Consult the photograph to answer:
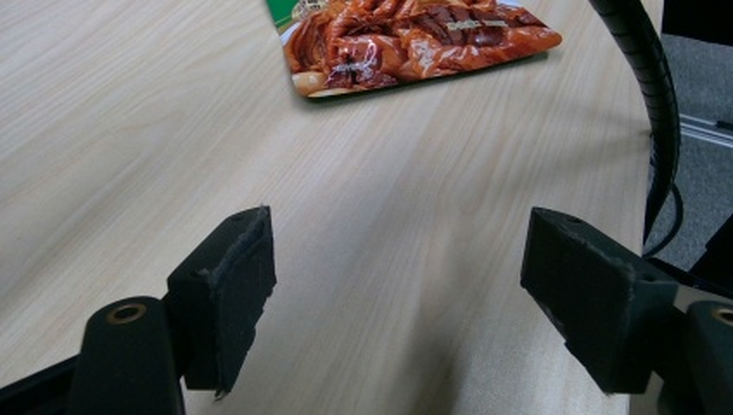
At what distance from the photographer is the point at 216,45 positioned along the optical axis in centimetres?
23.9

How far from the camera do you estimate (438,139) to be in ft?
0.618

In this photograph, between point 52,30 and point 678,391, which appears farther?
point 52,30

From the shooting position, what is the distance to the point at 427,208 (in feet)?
0.541

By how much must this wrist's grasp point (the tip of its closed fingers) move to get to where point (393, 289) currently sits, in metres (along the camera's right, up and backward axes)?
(0.001, -0.024, -0.031)

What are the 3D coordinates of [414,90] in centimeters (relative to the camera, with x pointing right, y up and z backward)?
(2.6, 6.5, -21.0)

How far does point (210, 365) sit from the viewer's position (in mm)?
70

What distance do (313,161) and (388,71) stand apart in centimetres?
7.1

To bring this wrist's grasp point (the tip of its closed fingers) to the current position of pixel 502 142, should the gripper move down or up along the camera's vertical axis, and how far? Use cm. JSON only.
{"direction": "up", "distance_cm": 4.0}

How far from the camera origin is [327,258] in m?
0.152

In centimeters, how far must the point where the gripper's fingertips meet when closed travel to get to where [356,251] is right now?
4.4

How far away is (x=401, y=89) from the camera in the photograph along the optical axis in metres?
0.211

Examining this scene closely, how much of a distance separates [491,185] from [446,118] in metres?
0.047

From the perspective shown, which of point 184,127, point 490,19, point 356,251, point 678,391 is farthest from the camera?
point 490,19

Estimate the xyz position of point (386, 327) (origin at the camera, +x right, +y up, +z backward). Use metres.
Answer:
(0.007, -0.043, -0.136)

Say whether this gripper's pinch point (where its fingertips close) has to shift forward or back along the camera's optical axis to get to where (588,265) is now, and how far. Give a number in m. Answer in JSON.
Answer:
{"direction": "back", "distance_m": 0.037}

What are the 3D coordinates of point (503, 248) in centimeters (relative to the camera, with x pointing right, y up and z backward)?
(5.6, -1.6, -15.3)

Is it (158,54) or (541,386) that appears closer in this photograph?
(541,386)

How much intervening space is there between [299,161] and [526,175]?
10.7cm

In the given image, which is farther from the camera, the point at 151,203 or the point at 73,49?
the point at 73,49

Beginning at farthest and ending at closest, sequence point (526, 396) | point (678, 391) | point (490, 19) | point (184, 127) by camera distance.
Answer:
point (490, 19) > point (184, 127) > point (526, 396) > point (678, 391)

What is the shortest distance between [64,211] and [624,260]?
210 millimetres

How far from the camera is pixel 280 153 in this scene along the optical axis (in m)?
0.185

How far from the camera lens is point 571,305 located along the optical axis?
8.2 centimetres

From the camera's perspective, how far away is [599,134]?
18.8 centimetres

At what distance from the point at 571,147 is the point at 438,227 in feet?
0.272

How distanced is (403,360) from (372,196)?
0.233ft
